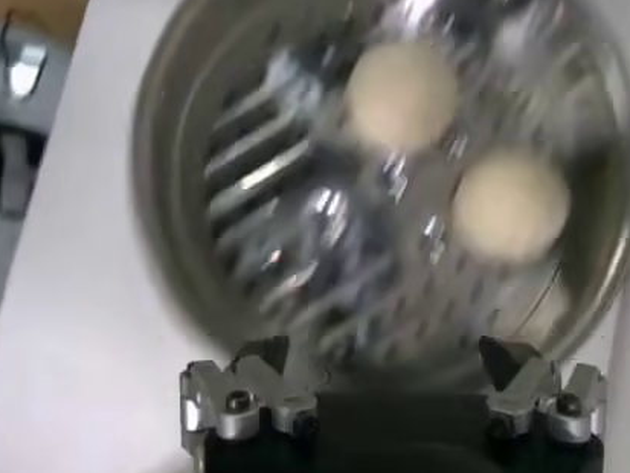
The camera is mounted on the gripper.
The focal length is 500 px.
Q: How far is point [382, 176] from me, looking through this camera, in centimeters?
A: 34.7 cm
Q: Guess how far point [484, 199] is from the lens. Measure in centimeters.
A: 31.7 cm
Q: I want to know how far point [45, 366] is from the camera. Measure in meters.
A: 0.479 m
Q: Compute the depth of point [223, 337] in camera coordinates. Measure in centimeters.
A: 29.1 cm
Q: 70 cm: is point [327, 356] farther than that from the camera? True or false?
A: false
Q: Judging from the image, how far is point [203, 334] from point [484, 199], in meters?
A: 0.191 m
